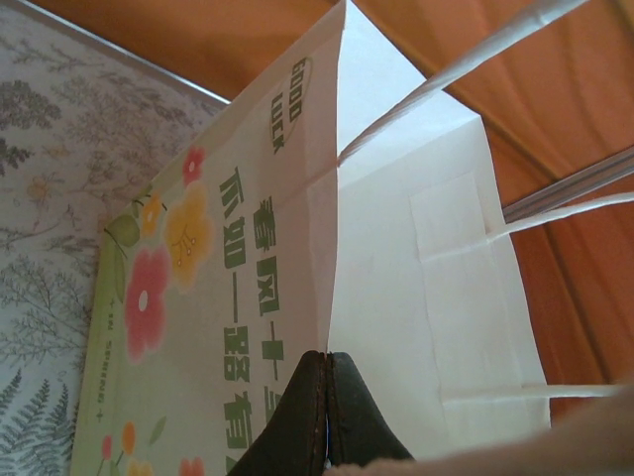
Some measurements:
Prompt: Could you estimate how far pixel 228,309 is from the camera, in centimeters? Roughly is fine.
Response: 15 centimeters

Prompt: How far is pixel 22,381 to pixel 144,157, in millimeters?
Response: 229 millimeters

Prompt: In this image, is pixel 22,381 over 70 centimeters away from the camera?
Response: No

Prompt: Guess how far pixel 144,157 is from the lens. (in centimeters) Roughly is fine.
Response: 40 centimeters

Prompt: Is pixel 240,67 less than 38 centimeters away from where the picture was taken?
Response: No

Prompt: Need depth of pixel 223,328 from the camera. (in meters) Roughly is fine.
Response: 0.15 meters

